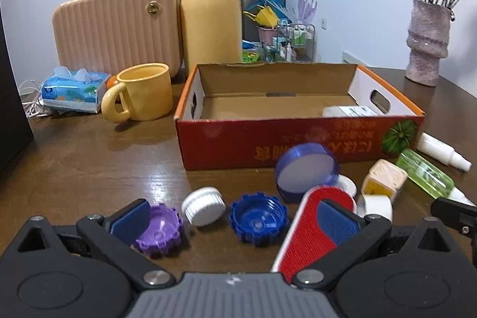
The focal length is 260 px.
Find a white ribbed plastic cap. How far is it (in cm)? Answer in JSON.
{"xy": [203, 205], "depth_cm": 22.6}
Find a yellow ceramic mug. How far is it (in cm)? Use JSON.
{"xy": [143, 86], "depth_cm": 40.5}
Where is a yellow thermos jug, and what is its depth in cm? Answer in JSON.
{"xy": [211, 6], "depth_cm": 50.5}
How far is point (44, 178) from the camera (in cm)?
30.4
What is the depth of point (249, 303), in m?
0.050
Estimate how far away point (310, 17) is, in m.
2.068
